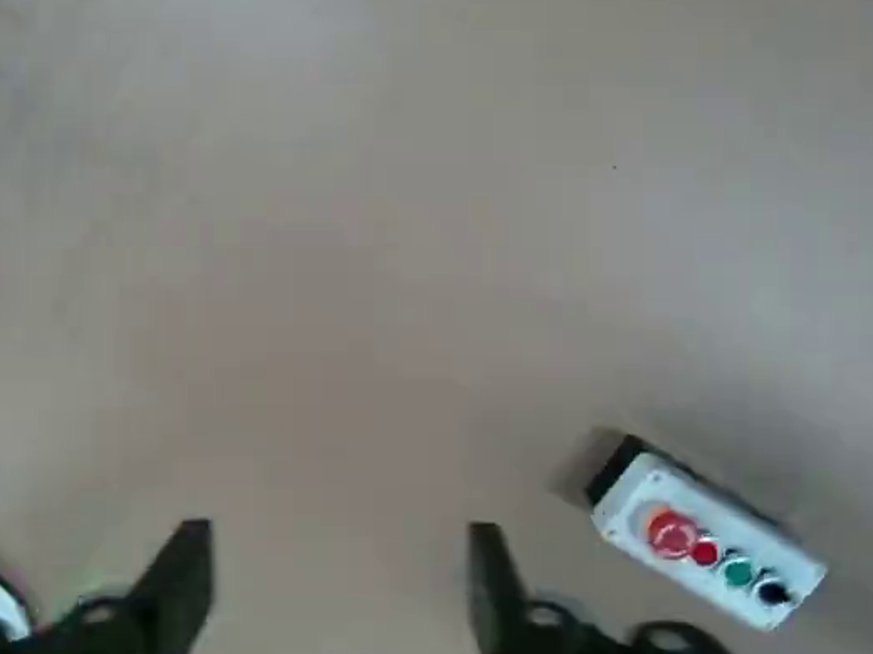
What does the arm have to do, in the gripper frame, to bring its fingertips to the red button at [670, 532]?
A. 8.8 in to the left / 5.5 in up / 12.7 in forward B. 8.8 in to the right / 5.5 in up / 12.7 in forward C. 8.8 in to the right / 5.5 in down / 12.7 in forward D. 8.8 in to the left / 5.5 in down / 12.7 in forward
C.
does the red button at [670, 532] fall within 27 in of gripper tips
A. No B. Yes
B.
